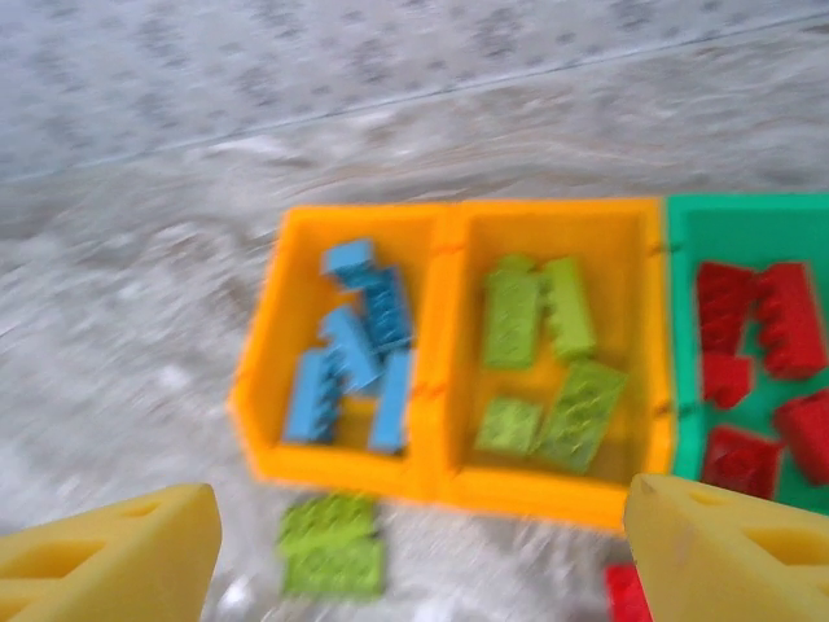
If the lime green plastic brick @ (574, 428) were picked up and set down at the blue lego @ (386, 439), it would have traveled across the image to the left.
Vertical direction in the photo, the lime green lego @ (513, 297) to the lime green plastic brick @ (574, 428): down.
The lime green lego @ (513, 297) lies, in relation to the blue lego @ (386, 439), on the right side of it in the image.
